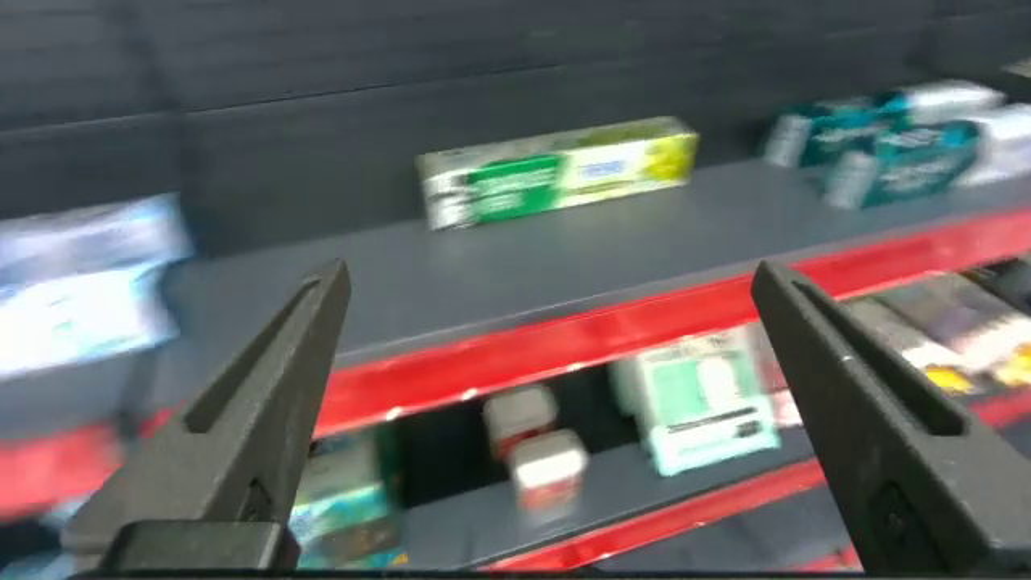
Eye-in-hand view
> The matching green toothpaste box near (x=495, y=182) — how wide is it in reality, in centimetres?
about 5.8 cm
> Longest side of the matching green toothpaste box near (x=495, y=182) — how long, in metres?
about 0.231 m
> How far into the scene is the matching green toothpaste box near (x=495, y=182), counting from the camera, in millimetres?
about 407 mm
